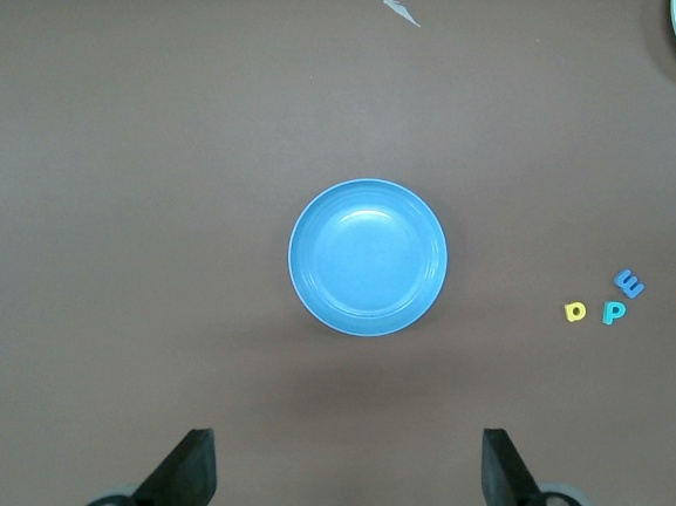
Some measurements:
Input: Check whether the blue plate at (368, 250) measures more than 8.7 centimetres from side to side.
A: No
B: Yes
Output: B
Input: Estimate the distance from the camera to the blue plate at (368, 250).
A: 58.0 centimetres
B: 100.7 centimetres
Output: A
